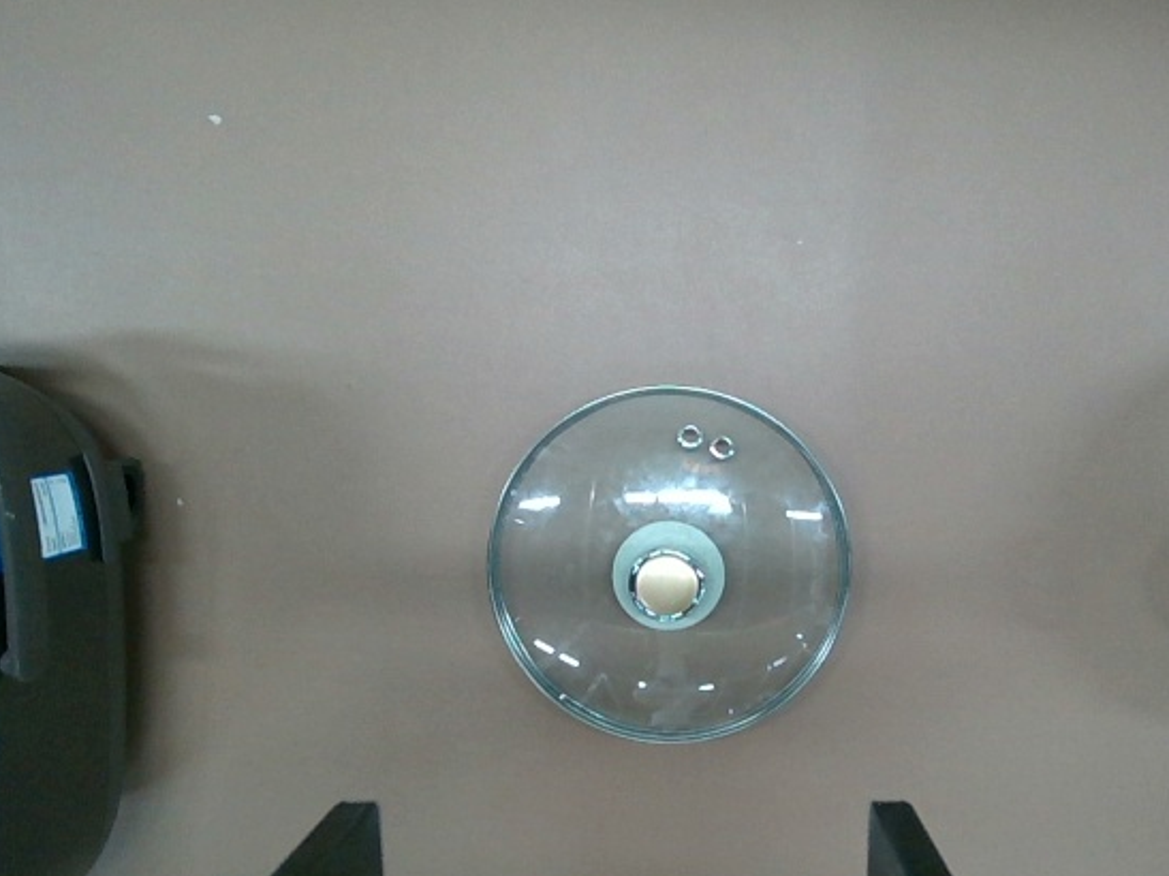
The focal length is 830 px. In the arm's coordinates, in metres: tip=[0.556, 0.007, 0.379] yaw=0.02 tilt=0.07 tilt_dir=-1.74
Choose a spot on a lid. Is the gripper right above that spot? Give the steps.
Lid: pixel (669, 539)
Where the gripper would land: (672, 508)
Gap right in the image ~ 0.000 m
Gap up in the image ~ -0.014 m
Image right, in the arm's axes = (cos(yaw), sin(yaw)) = (cos(0.02), sin(0.02)) = (1.000, 0.020)
Image up, in the arm's axes = (-sin(yaw), cos(yaw)) = (-0.020, 1.000)
Move = gap right * image right + gap up * image up = 0.000 * (1.000, 0.020) + (-0.014) * (-0.020, 1.000) = (0.000, -0.014) m
New position = tip + move = (0.556, 0.007) + (0.000, -0.014) = (0.556, -0.007) m
Distance to move = sqrt(0.000**2 + (-0.014)**2) = 0.014 m
Lined up (within 0.02 m)? 0.014 < 0.02, so yes
